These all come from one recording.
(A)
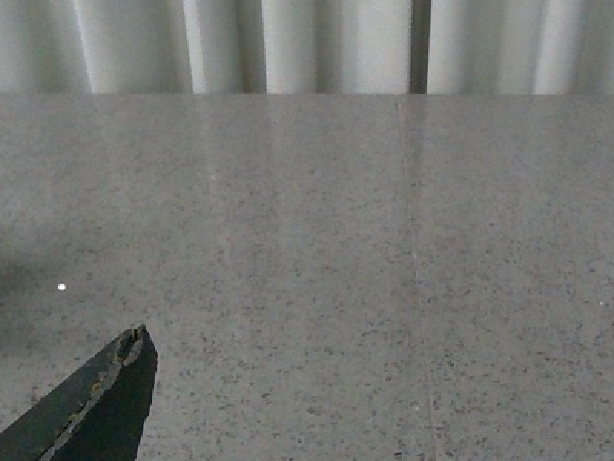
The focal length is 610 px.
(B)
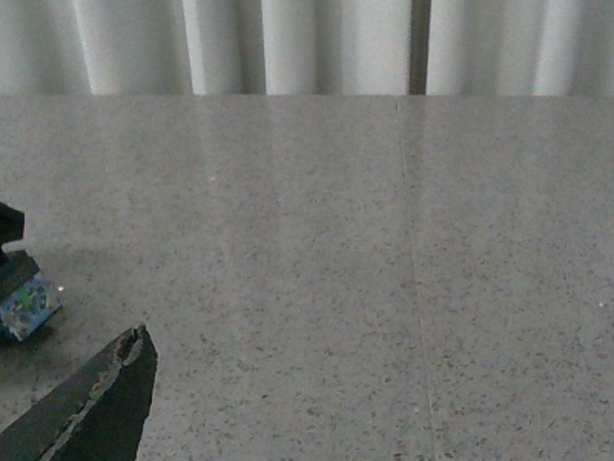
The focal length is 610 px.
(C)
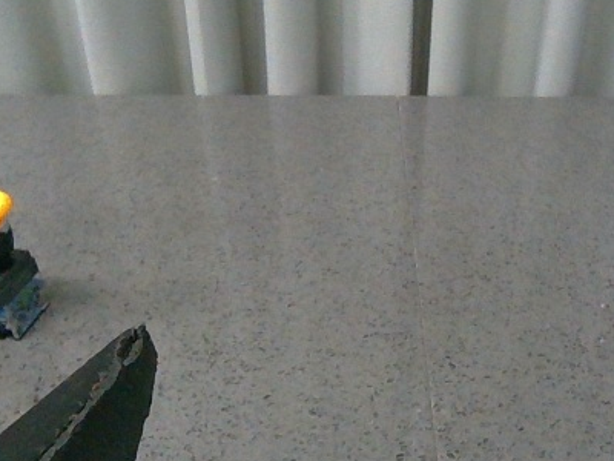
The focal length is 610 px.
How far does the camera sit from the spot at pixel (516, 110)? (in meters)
Approx. 0.611 metres
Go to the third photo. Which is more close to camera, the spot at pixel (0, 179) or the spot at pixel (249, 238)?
The spot at pixel (249, 238)
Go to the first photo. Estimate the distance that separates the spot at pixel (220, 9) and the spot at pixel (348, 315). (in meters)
Approx. 0.434 metres
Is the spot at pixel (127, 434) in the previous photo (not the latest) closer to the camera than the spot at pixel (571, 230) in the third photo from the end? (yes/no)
Yes
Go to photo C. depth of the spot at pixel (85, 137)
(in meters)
Approx. 0.578 metres
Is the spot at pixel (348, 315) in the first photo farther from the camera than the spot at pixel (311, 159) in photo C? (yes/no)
No
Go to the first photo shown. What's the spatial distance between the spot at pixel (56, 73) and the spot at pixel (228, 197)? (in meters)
Approx. 0.384 metres
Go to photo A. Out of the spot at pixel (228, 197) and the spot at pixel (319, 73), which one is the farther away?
The spot at pixel (319, 73)
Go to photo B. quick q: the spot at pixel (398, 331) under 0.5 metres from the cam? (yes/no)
Yes
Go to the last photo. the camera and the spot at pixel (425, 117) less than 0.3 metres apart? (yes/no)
No
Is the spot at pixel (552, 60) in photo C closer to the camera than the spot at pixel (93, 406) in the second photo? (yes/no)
No
